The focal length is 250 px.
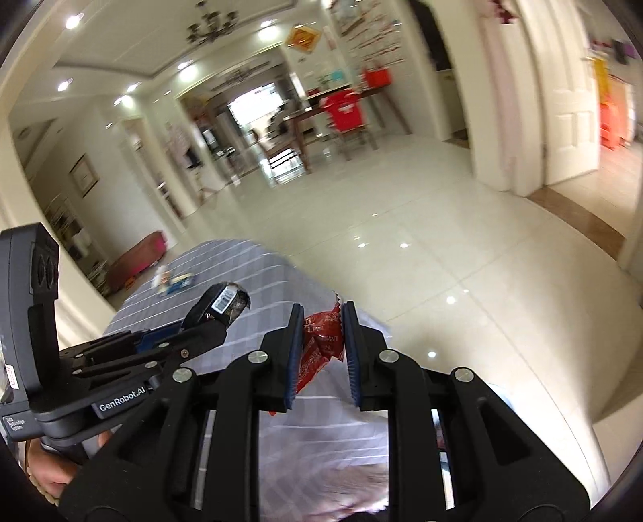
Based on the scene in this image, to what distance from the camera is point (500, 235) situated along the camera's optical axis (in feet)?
3.470

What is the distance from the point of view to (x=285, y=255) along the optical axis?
1698mm

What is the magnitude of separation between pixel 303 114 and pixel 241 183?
1837mm

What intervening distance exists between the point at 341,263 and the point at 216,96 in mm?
4763

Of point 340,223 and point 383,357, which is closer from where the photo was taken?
point 383,357

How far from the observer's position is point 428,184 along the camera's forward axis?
171.4 centimetres

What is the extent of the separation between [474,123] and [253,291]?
1630 millimetres

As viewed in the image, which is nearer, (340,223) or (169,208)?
(340,223)

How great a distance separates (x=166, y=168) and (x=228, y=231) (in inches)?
85.14

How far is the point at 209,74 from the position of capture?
3.162 metres

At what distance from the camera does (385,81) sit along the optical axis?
2.451 metres

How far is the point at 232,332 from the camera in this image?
0.847 ft

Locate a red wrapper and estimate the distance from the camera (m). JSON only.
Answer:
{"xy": [321, 341], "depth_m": 0.110}

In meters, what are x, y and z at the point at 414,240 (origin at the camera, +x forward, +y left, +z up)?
(1.315, -0.511, 0.041)

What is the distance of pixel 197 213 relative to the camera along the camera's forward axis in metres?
3.710

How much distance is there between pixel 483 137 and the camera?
120.4 cm

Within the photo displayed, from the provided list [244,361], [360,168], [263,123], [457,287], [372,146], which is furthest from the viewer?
[263,123]

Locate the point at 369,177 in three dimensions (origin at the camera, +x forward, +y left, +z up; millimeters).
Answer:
(2173, -419, 639)
